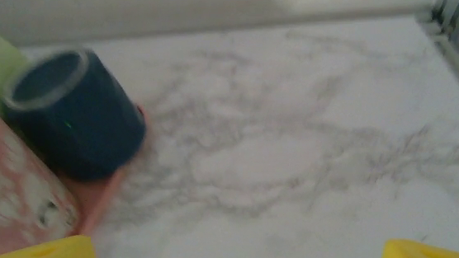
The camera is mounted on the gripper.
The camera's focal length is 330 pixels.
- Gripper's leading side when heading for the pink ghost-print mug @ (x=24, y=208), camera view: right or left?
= left
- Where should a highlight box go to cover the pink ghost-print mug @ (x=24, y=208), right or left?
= left
